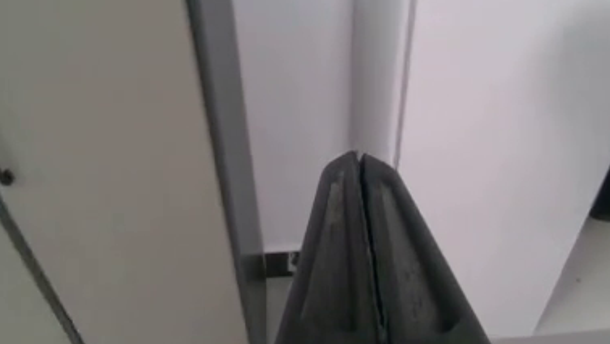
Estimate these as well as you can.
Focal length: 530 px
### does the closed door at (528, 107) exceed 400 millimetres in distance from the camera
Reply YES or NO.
YES

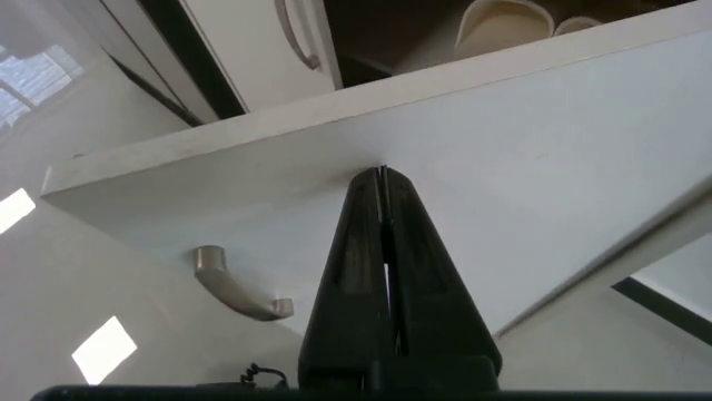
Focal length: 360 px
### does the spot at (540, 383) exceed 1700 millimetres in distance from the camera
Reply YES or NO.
NO

